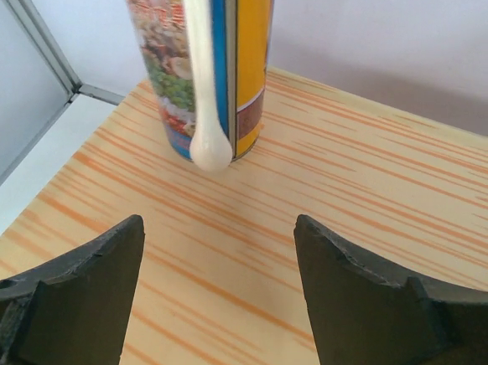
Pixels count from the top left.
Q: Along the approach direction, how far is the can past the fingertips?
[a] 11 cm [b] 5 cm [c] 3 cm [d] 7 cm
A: b
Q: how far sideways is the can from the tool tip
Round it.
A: 1 cm right
